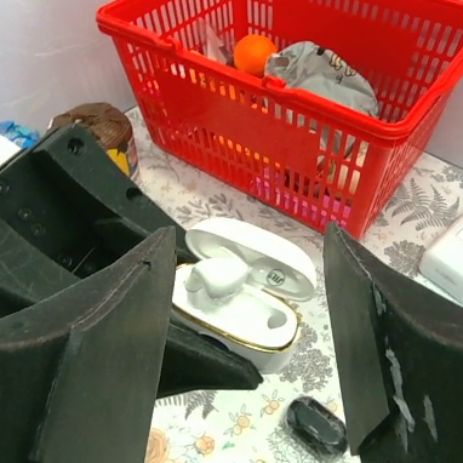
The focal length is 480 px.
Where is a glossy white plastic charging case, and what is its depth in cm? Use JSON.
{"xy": [255, 323], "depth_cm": 17.0}
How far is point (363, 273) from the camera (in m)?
0.10
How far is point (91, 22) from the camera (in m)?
0.79
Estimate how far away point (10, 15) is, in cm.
68.8
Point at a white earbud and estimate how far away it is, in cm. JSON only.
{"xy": [222, 278], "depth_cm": 17.1}
